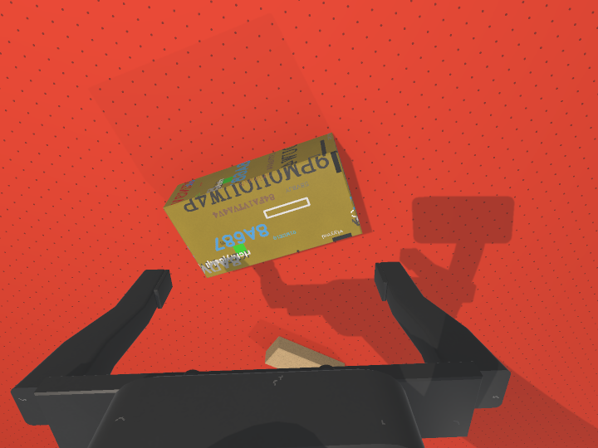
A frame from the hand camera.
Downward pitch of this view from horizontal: 58°
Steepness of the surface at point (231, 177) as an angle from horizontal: 90°
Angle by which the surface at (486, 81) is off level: 0°
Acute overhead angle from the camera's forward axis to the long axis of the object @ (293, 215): 71°
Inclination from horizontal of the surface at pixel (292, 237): 0°
